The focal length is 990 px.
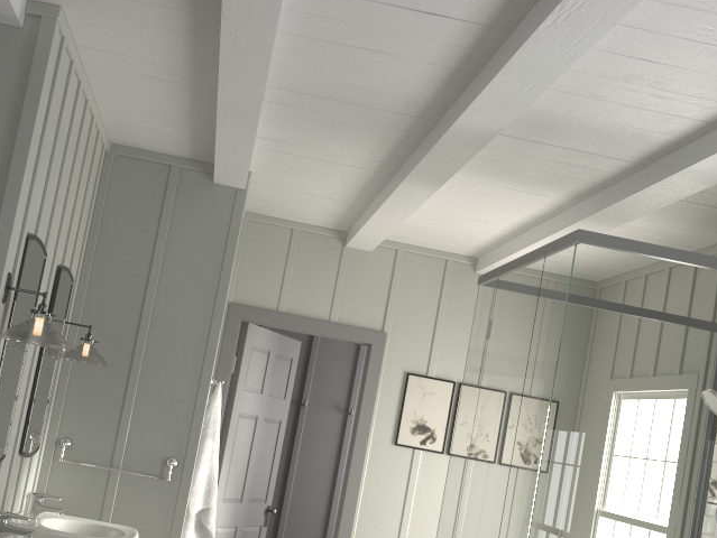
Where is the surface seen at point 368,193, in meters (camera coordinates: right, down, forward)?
(0.05, -0.39, 5.25)

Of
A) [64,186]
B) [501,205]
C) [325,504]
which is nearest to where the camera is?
[64,186]

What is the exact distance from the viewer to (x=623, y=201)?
4235 millimetres

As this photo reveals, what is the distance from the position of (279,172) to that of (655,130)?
6.81ft

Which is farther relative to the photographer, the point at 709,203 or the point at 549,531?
the point at 709,203

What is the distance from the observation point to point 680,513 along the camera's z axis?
3.40 meters

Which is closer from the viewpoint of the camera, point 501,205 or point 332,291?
point 501,205

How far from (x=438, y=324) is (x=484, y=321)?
1.88 meters

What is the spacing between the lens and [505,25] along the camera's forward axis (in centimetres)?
299

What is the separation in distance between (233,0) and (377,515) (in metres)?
3.97

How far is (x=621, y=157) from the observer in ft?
13.1

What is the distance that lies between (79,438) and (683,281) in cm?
300

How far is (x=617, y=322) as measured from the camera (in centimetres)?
346

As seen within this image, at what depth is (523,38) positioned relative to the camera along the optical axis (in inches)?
113

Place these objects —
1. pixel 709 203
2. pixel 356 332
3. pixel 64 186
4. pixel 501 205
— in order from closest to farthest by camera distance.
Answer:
pixel 64 186 < pixel 709 203 < pixel 501 205 < pixel 356 332

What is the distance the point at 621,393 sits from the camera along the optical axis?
3426 mm

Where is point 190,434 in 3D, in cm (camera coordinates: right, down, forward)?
(-86, 84, 498)

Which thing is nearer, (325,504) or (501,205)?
(501,205)

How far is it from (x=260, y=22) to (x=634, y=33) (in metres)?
1.07

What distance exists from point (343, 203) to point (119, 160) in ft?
4.11

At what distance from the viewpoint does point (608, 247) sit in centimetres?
347

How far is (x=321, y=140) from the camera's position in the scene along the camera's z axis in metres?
4.45

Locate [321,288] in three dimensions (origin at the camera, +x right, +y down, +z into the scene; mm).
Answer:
(-234, 125, 6236)
